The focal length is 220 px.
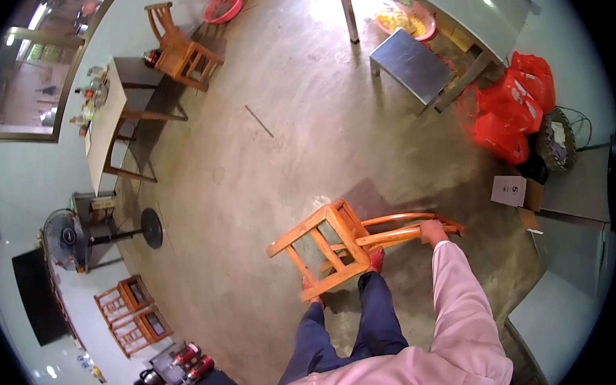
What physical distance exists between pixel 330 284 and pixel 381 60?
0.976 metres

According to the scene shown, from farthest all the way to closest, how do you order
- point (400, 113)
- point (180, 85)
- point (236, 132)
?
1. point (180, 85)
2. point (236, 132)
3. point (400, 113)

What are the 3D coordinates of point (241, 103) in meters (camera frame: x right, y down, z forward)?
(-0.421, -0.569, 1.246)

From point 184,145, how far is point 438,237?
162.7cm

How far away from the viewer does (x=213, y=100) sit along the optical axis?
4.320 feet

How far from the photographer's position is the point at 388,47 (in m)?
0.796

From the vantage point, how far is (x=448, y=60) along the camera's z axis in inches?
32.41

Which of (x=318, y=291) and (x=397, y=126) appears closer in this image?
(x=318, y=291)

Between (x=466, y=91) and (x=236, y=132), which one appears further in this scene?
(x=236, y=132)

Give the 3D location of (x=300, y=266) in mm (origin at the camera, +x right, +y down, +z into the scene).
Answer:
(-29, 289, 806)

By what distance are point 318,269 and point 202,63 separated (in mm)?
1762

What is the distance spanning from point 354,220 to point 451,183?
1.764ft

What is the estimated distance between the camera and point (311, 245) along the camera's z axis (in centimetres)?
121.7

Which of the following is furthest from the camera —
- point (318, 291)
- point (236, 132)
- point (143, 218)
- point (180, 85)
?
point (143, 218)

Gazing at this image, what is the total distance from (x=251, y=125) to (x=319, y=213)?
0.771 metres

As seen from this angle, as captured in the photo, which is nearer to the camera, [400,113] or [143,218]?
[400,113]

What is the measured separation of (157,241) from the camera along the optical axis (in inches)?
62.02

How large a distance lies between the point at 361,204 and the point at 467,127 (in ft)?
2.408

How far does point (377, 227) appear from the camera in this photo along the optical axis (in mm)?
1038

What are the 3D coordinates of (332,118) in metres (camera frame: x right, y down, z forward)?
(0.132, -0.397, 1.103)

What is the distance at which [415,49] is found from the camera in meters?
0.763

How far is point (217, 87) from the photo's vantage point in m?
1.297

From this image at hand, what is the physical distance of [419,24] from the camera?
85.9 centimetres
